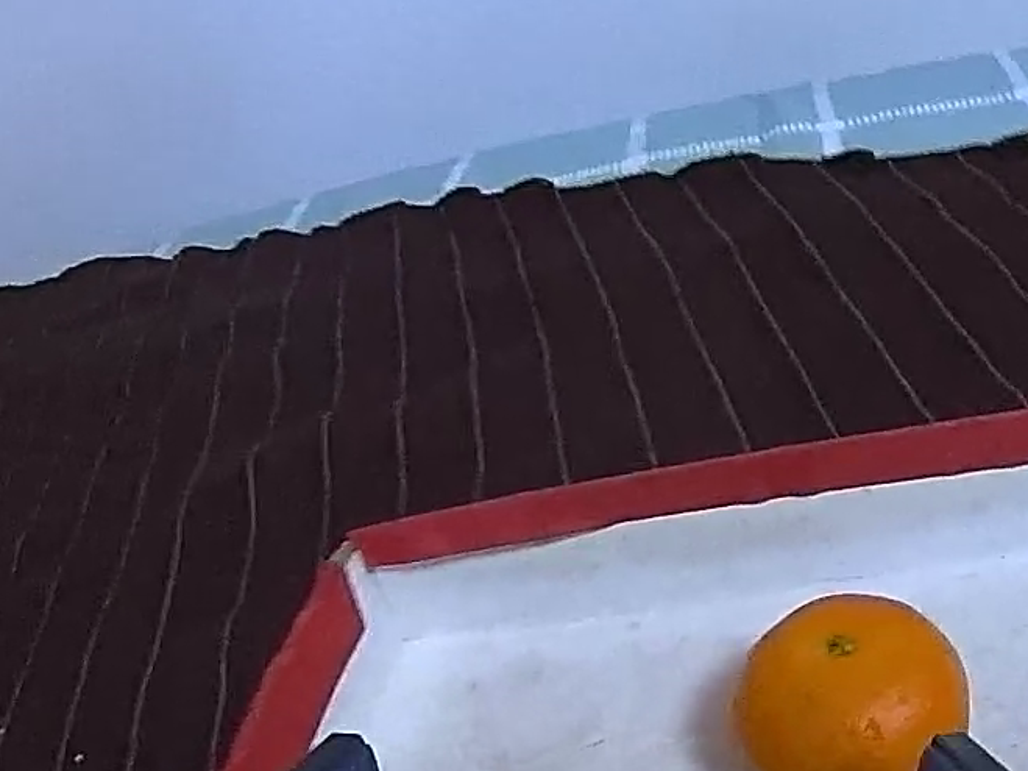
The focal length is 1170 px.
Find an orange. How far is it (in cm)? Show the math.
Position in the image: (847, 687)
Opposite edges: (751, 758), (959, 657)
Apparent size = √((959 − 751)² + (758 − 657)²) = 231 px
Physical size ≈ 4.1 cm
Distance = focal length × physical size / apparent size = 1170 × 4.1 / 231 = 20.8 cm
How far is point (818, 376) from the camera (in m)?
0.330
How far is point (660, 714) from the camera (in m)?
0.239
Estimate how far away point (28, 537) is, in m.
0.366
